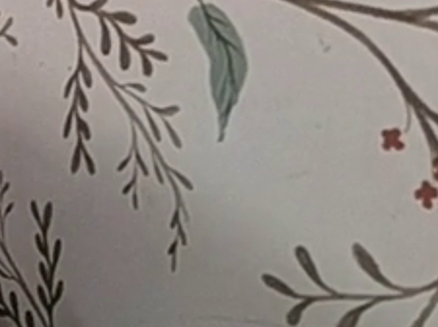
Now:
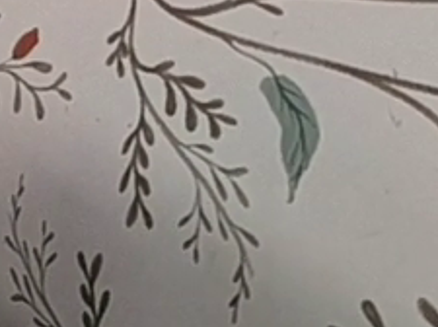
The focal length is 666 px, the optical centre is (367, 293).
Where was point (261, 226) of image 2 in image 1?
[194, 168]
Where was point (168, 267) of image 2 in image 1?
[110, 214]
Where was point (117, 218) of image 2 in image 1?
[63, 165]
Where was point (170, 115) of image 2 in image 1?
[105, 55]
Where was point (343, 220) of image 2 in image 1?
[274, 159]
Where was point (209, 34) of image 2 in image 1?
out of view
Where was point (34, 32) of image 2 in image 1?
out of view
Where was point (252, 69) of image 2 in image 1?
out of view
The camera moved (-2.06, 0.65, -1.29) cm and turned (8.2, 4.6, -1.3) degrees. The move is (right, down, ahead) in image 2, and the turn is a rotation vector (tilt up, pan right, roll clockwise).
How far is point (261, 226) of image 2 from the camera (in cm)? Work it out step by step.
In image 1: (194, 168)
Lens distortion: too large to triangulate
Estimated depth ~ 13.4 cm
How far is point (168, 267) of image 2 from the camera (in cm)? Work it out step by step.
In image 1: (110, 214)
Lens distortion: too large to triangulate
Estimated depth ~ 14.2 cm
